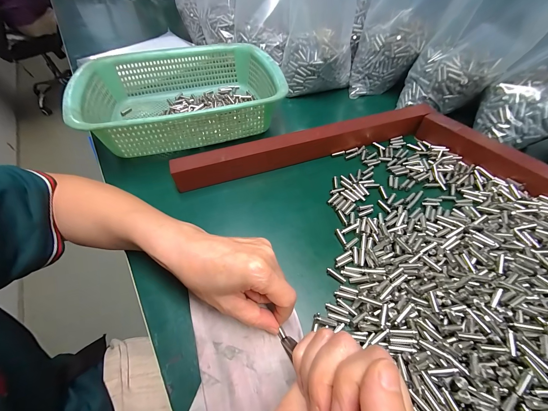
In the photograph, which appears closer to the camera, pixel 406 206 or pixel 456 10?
pixel 406 206

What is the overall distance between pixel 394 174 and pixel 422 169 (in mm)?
37

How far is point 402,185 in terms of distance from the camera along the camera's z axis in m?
0.315

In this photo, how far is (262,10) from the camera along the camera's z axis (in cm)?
43.7

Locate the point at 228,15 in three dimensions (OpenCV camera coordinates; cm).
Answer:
(-10.3, -42.5, 52.6)

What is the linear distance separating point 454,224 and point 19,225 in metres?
0.440

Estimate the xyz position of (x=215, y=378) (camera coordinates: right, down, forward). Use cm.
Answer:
(-4.8, 13.9, 18.9)

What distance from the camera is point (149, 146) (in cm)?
33.0

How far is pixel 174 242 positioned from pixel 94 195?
0.409 feet

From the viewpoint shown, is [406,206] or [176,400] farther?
[406,206]

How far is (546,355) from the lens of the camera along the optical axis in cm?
17.7

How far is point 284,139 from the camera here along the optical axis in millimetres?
324

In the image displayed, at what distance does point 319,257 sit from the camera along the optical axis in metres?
0.257

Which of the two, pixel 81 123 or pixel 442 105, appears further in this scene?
pixel 442 105

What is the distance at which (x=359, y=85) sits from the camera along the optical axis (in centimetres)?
46.0

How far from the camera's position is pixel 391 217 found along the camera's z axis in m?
0.281

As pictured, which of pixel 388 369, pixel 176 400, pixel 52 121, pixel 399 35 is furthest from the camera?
pixel 52 121

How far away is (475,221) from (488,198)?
5.3 centimetres

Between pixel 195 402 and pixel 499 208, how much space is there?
0.369 meters

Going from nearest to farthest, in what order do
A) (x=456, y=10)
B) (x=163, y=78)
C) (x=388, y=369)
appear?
(x=388, y=369), (x=456, y=10), (x=163, y=78)

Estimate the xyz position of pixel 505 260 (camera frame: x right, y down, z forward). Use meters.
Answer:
(0.227, 0.054, 0.230)

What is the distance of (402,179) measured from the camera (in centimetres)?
32.3

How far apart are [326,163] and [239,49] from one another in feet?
0.940
